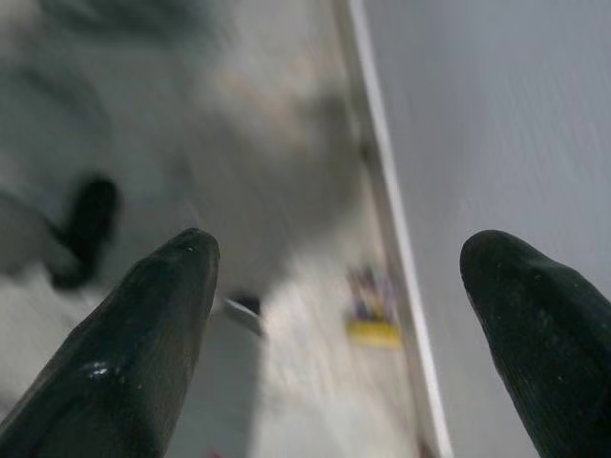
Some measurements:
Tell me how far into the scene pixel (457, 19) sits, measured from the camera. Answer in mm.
around 329 millimeters
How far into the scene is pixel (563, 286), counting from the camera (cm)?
around 6.9 centimeters
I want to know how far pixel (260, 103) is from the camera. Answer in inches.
around 25.6 inches
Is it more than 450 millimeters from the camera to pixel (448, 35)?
no
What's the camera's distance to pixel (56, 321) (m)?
around 0.612 meters
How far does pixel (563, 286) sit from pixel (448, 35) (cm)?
around 34.5 centimeters
